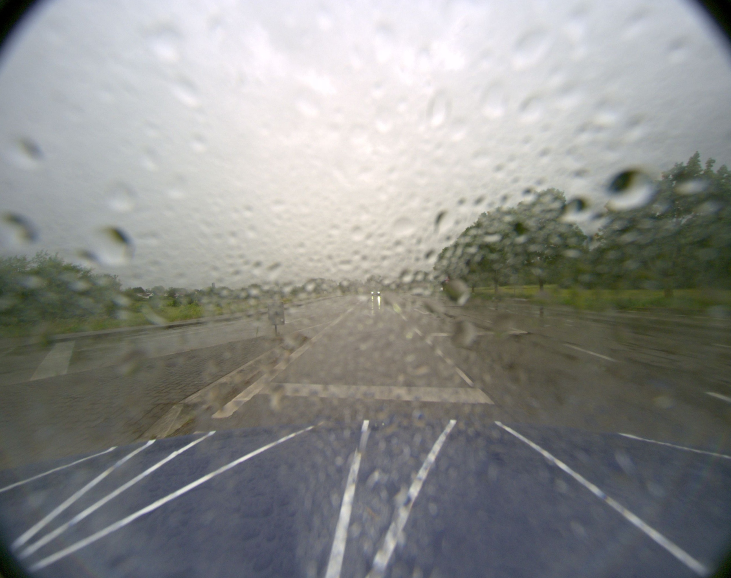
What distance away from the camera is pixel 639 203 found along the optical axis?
17.3 metres

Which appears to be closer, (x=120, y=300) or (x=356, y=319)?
(x=356, y=319)

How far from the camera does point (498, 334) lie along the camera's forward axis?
8.52 meters

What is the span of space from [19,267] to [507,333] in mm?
30108

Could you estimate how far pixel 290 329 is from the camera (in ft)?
37.8

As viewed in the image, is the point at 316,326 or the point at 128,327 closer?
the point at 316,326

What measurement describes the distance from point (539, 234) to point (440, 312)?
15301 millimetres

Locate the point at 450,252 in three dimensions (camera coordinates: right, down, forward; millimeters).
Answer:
(15132, -7179, 46490)

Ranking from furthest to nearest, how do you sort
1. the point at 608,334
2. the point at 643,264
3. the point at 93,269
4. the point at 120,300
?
the point at 120,300 > the point at 93,269 > the point at 643,264 > the point at 608,334

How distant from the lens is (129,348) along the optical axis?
353 inches

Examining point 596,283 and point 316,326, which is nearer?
point 316,326

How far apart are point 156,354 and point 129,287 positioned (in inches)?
1813

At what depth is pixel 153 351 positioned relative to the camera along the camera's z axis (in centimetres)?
827

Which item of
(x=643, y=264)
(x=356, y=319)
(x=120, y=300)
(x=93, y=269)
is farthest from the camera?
(x=120, y=300)

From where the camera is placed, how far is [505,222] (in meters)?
28.1

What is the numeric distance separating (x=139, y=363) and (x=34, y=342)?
903 centimetres

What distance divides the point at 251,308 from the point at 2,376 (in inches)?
655

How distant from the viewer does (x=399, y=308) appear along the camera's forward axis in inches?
799

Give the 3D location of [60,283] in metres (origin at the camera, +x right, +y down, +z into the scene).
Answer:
(-20.93, -0.59, 17.51)

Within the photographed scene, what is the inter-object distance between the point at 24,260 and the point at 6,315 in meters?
4.68

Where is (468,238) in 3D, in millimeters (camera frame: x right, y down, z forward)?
(14716, -7730, 37342)

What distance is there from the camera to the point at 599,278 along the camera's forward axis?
177 feet

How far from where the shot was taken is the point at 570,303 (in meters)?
18.7
